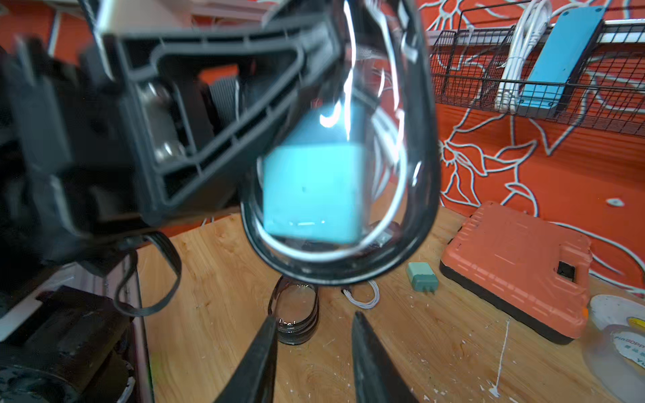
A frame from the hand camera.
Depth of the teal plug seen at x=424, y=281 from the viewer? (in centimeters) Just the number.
40.0
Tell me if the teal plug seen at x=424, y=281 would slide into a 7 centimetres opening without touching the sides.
yes
